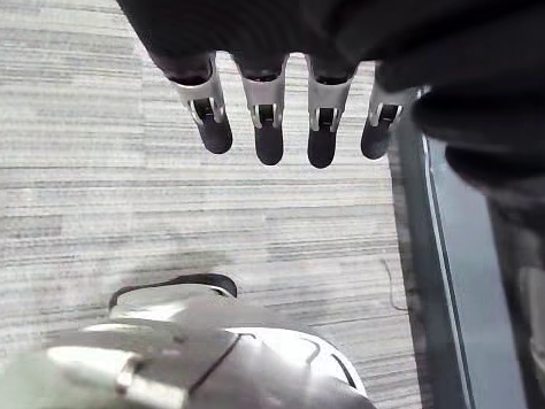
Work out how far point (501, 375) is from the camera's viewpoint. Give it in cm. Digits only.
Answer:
47.6
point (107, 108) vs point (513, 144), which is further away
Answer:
point (107, 108)
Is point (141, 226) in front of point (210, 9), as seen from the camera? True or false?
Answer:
false
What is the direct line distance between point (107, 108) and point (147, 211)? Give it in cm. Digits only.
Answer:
18.5
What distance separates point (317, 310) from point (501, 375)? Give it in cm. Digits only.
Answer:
30.5
